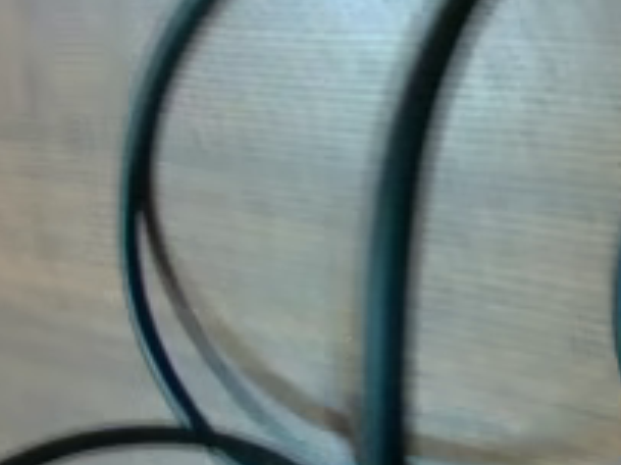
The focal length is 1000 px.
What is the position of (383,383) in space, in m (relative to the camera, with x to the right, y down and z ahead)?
(0.019, 0.037, 0.242)

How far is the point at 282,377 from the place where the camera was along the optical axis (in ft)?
0.857

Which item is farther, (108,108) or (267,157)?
(108,108)

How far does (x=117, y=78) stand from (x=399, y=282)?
0.316 ft

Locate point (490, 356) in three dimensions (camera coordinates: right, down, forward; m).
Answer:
(0.041, 0.028, 0.222)

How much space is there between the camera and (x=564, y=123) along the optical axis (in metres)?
0.200

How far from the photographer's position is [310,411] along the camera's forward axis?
258 millimetres

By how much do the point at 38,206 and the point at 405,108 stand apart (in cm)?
12.9

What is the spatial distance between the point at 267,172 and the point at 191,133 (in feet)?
0.083

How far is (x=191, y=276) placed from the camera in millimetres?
273

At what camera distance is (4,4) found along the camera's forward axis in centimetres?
29.6

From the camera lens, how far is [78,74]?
284 mm

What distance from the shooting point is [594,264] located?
0.202m

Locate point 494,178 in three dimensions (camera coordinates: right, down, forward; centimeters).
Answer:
(4.0, -1.2, 21.3)

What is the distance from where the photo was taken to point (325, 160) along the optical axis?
0.239 m

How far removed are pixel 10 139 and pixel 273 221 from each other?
0.311 feet

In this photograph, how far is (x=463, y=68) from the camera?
0.212m

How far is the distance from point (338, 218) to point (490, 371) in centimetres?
5.2

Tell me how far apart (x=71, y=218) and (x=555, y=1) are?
6.23 inches
